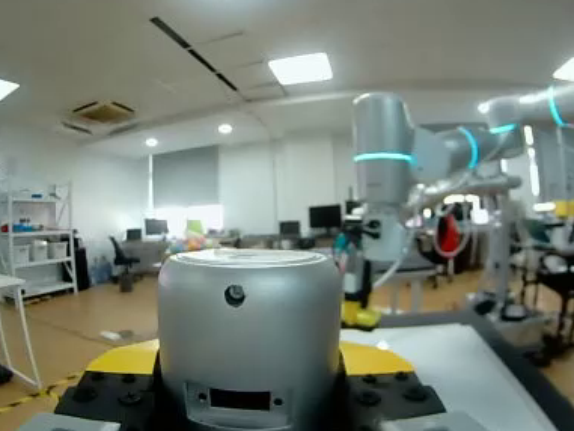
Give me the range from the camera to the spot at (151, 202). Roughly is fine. Looks like 544cm.
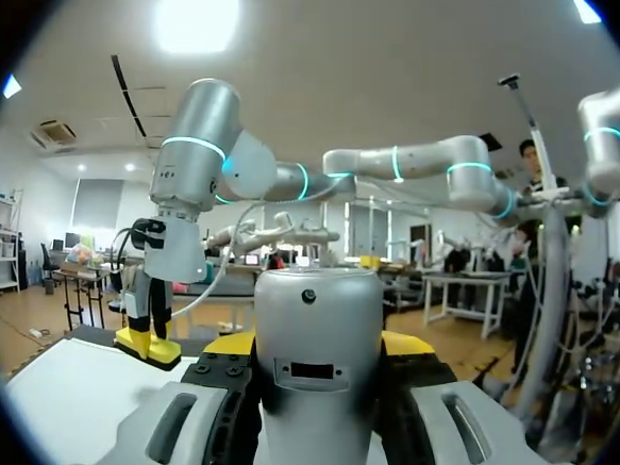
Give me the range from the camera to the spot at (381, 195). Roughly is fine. Looks like 488cm.
